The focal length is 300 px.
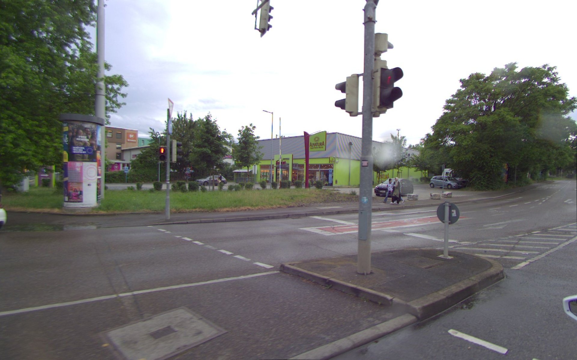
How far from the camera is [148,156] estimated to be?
5041 centimetres

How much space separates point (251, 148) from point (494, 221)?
68.0 feet

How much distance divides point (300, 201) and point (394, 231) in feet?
26.8

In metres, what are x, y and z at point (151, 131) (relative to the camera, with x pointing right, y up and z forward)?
(-24.46, 8.56, 51.87)

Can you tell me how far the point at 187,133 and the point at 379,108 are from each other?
5178 cm

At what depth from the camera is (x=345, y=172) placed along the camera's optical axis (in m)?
44.7

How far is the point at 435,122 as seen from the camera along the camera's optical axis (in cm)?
3579

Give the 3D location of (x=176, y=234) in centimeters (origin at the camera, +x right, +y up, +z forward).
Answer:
(-331, -146, 856)

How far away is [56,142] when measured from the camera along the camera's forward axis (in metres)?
14.7

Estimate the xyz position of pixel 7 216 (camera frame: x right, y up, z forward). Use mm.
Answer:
(-8101, -933, 8470)

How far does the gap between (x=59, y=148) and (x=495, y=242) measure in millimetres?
18937

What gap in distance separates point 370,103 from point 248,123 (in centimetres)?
2544

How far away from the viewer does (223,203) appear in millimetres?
14919

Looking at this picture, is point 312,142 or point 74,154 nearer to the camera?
point 74,154

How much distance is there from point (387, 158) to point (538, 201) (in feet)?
67.1

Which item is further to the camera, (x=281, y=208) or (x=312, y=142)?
(x=312, y=142)

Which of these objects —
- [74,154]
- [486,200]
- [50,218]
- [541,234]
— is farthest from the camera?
[486,200]

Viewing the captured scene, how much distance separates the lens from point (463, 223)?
37.5ft

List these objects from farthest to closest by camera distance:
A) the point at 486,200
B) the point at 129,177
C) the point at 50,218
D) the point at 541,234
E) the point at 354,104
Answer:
the point at 129,177, the point at 486,200, the point at 50,218, the point at 541,234, the point at 354,104

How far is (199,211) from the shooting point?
14.0 meters

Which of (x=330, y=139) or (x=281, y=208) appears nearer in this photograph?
(x=281, y=208)

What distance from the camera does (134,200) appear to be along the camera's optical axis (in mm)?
13961

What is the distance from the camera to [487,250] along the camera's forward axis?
6929 mm
